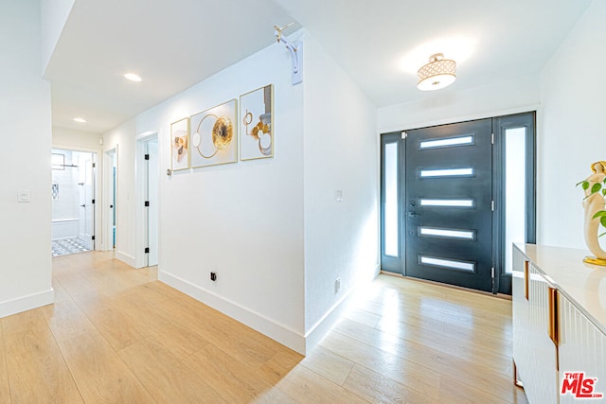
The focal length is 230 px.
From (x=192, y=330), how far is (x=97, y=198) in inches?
177

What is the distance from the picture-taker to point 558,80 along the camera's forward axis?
1.93m

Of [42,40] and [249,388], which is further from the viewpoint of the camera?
[42,40]

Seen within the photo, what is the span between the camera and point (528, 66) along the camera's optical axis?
2.20 metres

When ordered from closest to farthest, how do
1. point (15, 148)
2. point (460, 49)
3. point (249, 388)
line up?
point (249, 388) → point (460, 49) → point (15, 148)

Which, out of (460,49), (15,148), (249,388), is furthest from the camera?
(15,148)

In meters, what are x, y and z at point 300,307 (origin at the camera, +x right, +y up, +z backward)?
(-0.02, -0.80, -1.71)

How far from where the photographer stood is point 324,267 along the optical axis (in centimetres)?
194

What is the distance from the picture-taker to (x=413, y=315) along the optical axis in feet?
7.21

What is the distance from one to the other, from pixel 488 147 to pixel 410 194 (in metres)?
0.97

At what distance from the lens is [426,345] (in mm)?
1763

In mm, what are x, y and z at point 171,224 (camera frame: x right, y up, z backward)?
(-1658, -287, -2873)

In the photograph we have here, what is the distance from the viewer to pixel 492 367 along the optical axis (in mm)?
1534

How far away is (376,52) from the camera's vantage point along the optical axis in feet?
6.53

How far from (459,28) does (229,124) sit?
2.00 meters

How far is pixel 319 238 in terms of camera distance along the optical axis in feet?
6.13

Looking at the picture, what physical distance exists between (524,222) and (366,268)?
1.75 m

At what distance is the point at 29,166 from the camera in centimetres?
239

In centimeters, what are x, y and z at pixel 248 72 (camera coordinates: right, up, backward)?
(-48, 115, -202)

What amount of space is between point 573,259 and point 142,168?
460 centimetres

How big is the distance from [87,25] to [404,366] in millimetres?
3353

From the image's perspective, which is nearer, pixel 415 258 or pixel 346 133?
pixel 346 133
